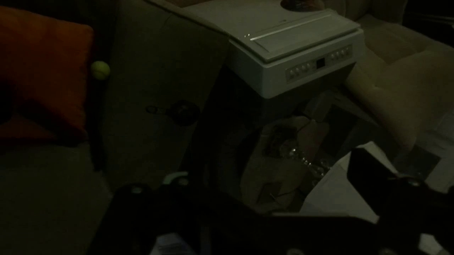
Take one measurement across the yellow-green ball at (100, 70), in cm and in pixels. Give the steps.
True span ≈ 6.2 cm
Endpoints: (100, 61), (100, 80)
Span in the image = 80 - 61 = 19 px
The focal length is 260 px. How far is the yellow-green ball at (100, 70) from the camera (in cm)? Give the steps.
Distance = focal length × true span / span in the image = 260 × 6.2 / 19 = 84.8 cm
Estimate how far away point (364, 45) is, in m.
0.971
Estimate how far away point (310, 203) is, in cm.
98.6
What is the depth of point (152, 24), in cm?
75.4
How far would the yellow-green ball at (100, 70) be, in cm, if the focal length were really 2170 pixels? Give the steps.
Distance = focal length × true span / span in the image = 2170 × 6.2 / 19 = 708.1 cm
